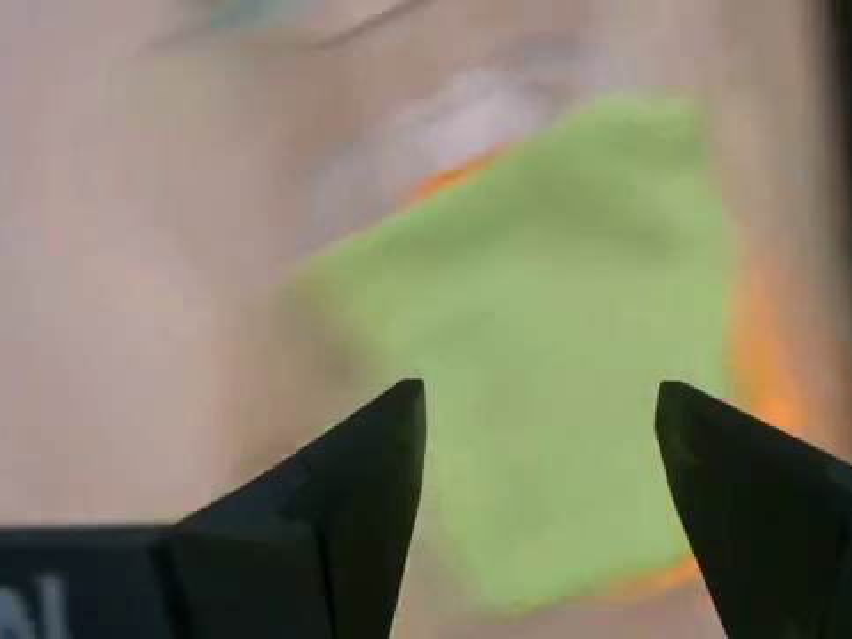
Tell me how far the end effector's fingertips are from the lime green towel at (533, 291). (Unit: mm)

141

